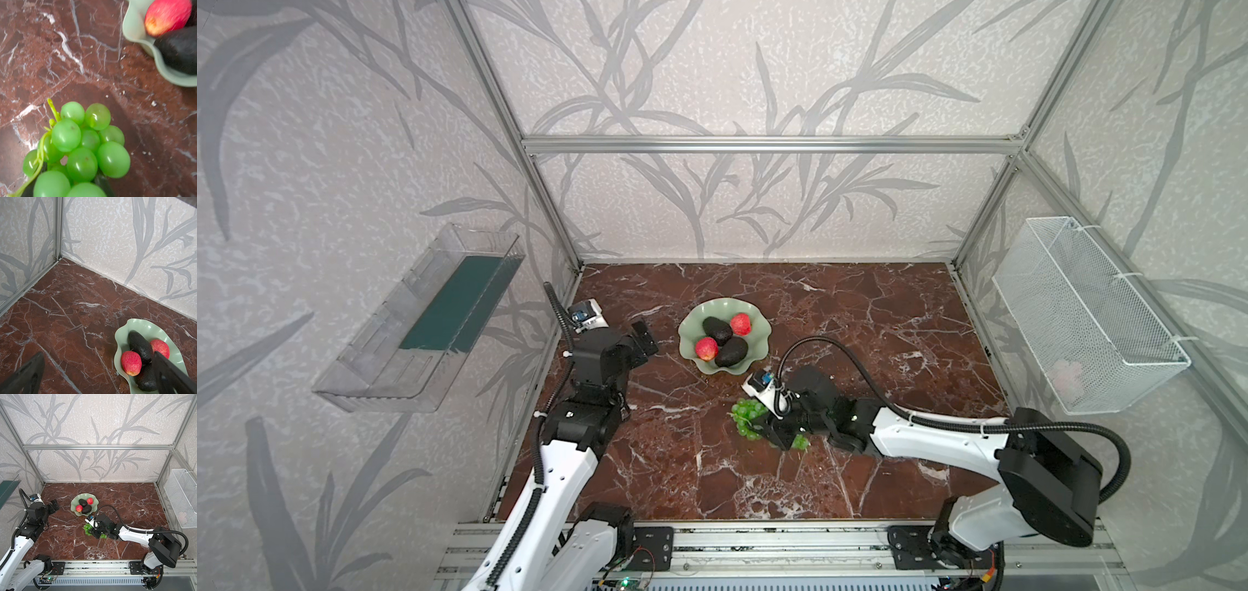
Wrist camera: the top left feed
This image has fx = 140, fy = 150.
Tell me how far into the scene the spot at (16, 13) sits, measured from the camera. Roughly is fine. Depth: 30 centimetres.
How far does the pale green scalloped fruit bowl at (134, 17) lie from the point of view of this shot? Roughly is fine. It's roughly 21 centimetres from the lens.
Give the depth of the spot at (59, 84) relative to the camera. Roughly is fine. Looks like 23 centimetres.
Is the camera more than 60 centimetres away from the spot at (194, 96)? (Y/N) N
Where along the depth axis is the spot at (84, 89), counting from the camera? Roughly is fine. Estimated at 23 centimetres.
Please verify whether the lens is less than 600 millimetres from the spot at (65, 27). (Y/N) Y
